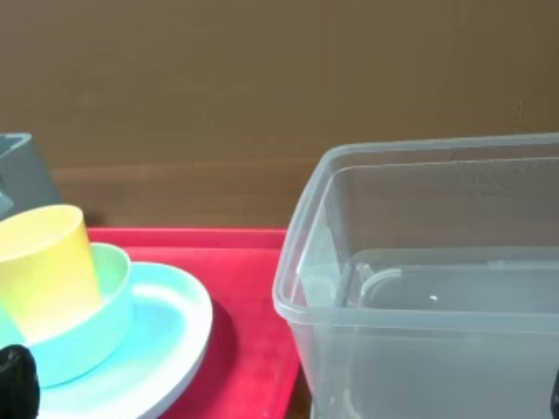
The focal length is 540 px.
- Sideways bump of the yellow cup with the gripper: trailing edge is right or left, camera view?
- Right
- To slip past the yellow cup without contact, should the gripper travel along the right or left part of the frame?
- Right
